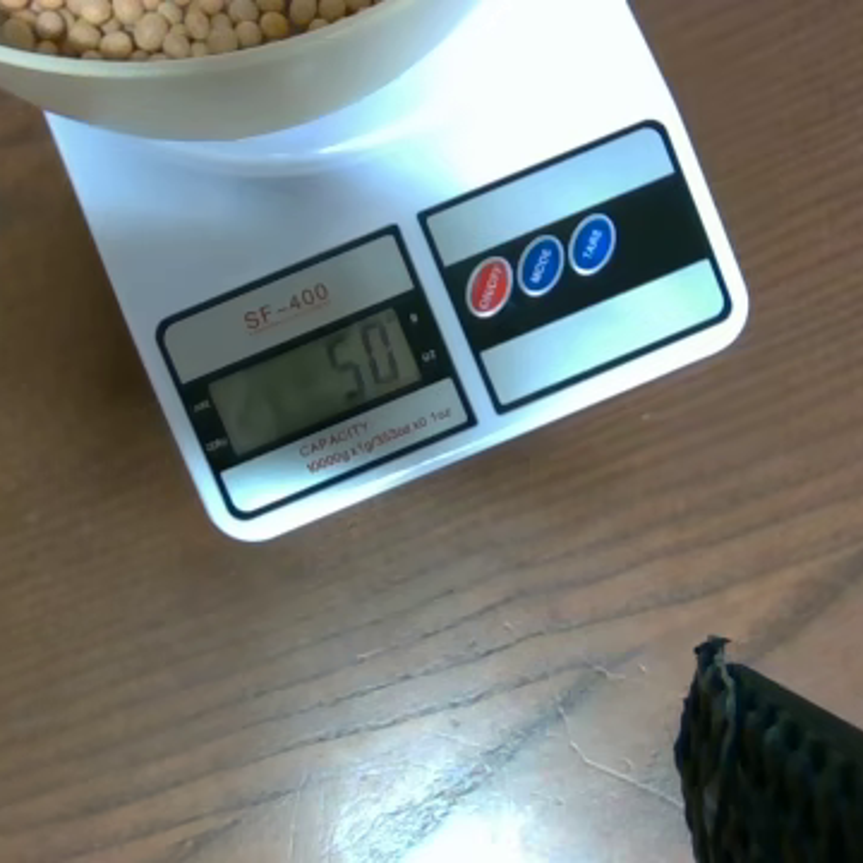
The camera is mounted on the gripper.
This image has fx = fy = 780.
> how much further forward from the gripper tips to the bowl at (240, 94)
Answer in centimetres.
about 7.3 centimetres
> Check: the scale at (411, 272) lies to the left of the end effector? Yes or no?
no
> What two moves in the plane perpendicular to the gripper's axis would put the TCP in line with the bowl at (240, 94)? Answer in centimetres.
left 1.4 centimetres; up 6.6 centimetres
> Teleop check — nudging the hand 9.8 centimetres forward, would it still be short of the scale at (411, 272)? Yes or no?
yes
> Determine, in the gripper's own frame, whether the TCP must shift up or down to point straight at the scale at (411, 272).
up
